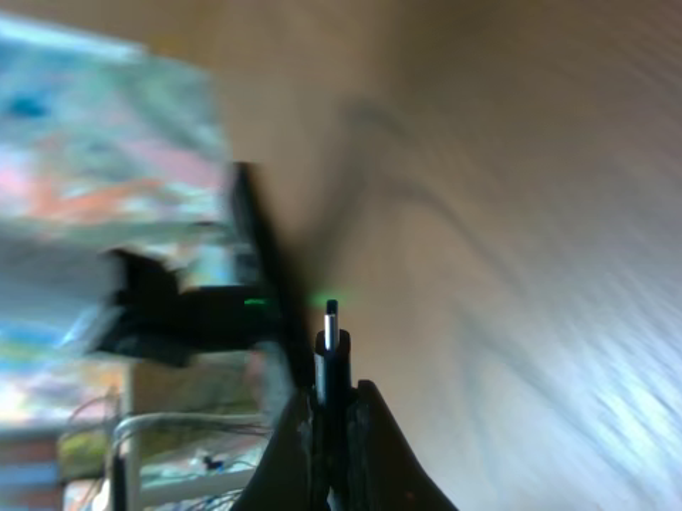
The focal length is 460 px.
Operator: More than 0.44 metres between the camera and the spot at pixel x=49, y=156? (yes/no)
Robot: yes
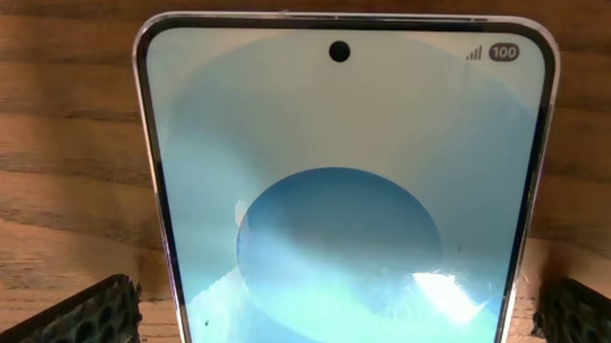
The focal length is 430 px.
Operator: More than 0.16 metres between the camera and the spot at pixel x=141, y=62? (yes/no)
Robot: no
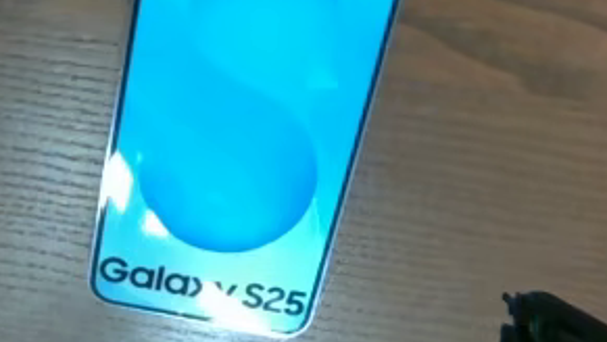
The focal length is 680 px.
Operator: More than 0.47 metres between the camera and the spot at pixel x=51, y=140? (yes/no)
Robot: no
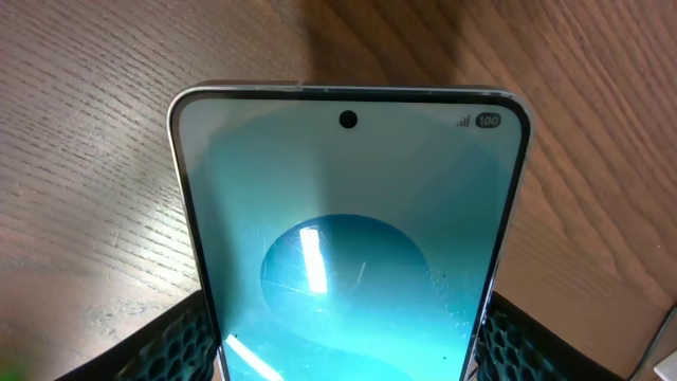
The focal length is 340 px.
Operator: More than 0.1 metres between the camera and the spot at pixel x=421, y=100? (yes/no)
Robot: no
